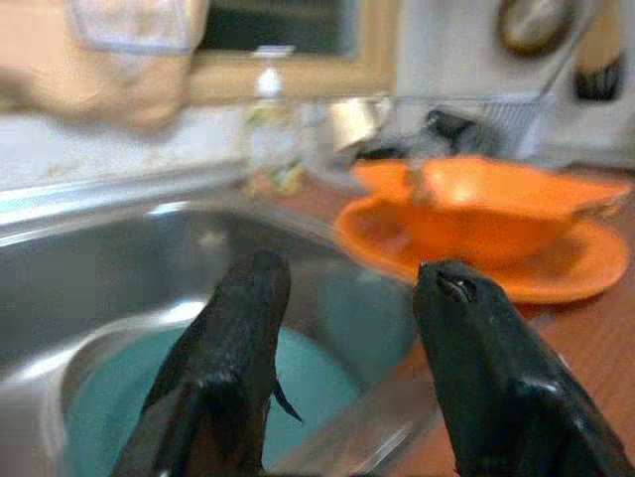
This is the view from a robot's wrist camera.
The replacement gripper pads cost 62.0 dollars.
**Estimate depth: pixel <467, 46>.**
87.2 centimeters

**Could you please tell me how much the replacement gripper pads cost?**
The replacement gripper pads cost 62.0 dollars.

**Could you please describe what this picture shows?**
The picture shows a blurry view of a kitchen with two dark gripper fingers in front of a metal sink holding a teal dish, orange dishware on the counter beside it, and a soap bottle and a dish rack behind.

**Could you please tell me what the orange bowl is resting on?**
The orange bowl is resting on an orange plate.

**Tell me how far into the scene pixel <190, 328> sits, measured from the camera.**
7.0 centimeters

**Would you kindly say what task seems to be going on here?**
The gripper seems to be handling dishes around a kitchen sink, though it isn't clear exactly what it will do with them.

